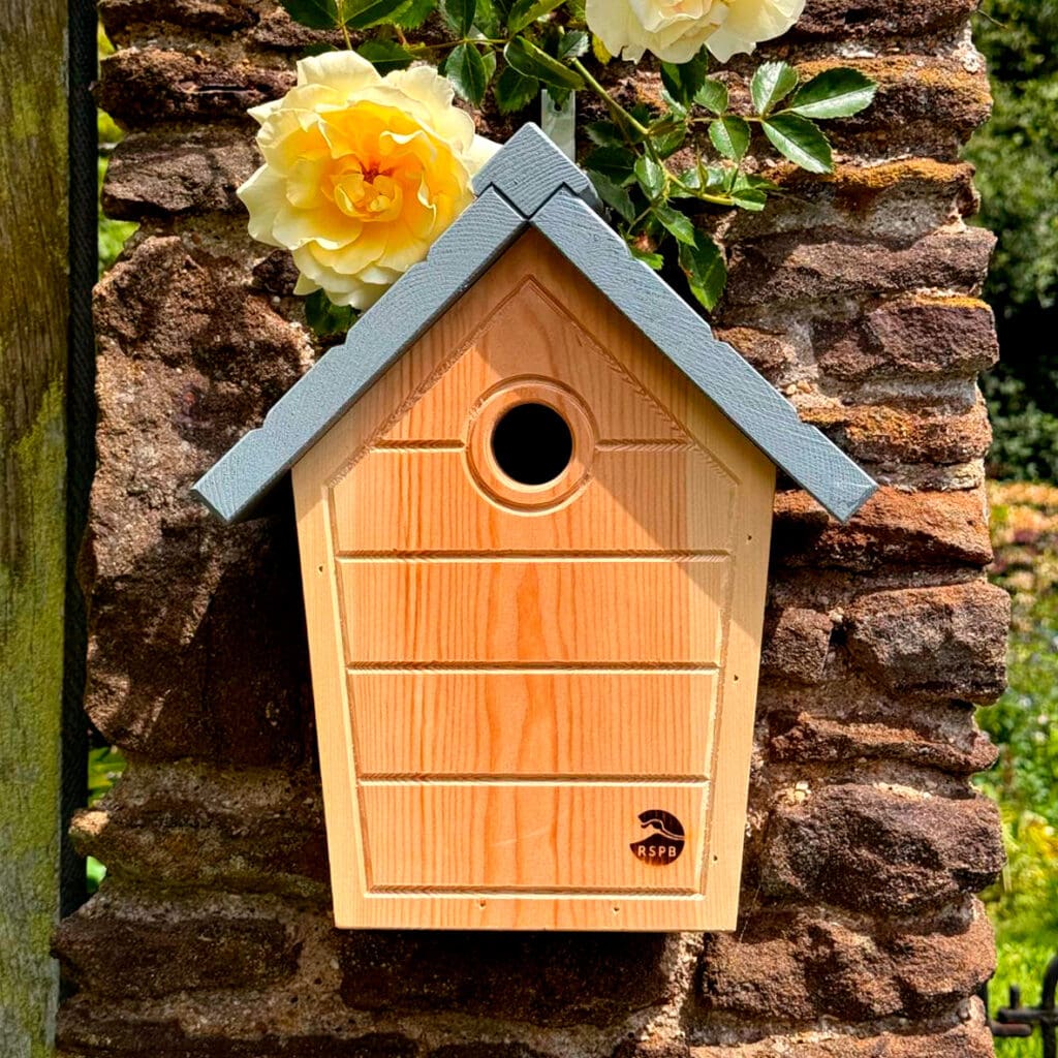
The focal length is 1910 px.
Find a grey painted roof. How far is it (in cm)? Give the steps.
Pixel: (458, 268)
Edges: (205, 474), (854, 464)
Size in the image = √((854 - 205)² + (474 - 464)²) = 649 px
Physical size ≈ 23.7 cm
Distance = focal length · physical size / size in the image = 1910 · 23.7 / 649 = 69.7 cm
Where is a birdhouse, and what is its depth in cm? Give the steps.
Pixel: (532, 577)
Edges: (532, 126), (538, 926)
Size in the image = √((538 - 532)² + (926 - 126)²) = 800 px
Physical size ≈ 30.0 cm
Distance = focal length · physical size / size in the image = 1910 · 30.0 / 800 = 71.6 cm
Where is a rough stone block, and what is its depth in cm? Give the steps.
Pixel: (166, 546)
Edges: (175, 237), (205, 753)
Size in the image = √((205 - 175)² + (753 - 237)²) = 517 px
Physical size ≈ 22.3 cm
Distance = focal length · physical size / size in the image = 1910 · 22.3 / 517 = 82.4 cm
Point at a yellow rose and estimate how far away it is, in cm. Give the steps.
Pixel: (361, 173)
Edges: (296, 291), (421, 67)
Size in the image = √((421 - 296)² + (291 - 67)²) = 257 px
Physical size ≈ 9.4 cm
Distance = focal length · physical size / size in the image = 1910 · 9.4 / 257 = 69.9 cm
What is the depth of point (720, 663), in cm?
72.0
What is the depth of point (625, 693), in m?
0.72
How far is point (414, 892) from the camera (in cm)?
72.9
